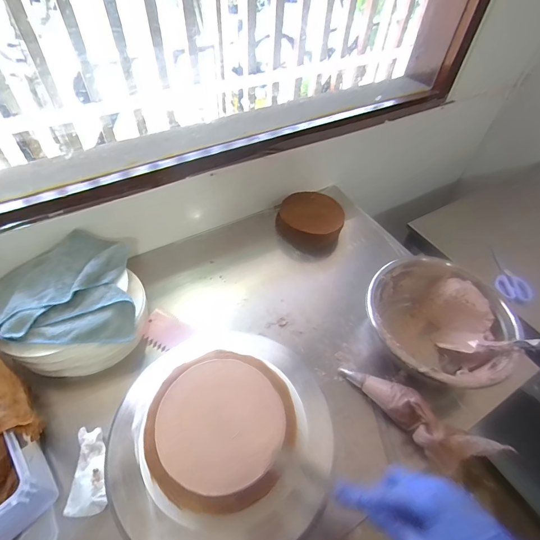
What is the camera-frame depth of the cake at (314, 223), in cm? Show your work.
Opposite edges: (275, 223), (344, 223)
Physical size across the line of sight: about 18.0 cm
Apparent size = 344 - 275 = 69 px
Focal length: about 330 px
Distance = focal length * physical size / apparent size = 330 * 18.0 / 69 = 86.1 cm
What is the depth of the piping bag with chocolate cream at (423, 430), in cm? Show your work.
Opposite edges: (339, 368), (488, 456)
Physical size across the line of sight: about 29.6 cm
Apparent size = sqrt((488 - 339)^2 + (456 - 368)^2) = 173 px
Distance = focal length * physical size / apparent size = 330 * 29.6 / 173 = 56.5 cm
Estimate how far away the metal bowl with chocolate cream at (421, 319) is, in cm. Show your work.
Opposite edges: (371, 322), (520, 323)
Physical size across the line of sight: about 29.2 cm
Apparent size = sqrt((520 - 371)^2 + (323 - 322)^2) = 149 px
Distance = focal length * physical size / apparent size = 330 * 29.2 / 149 = 64.7 cm
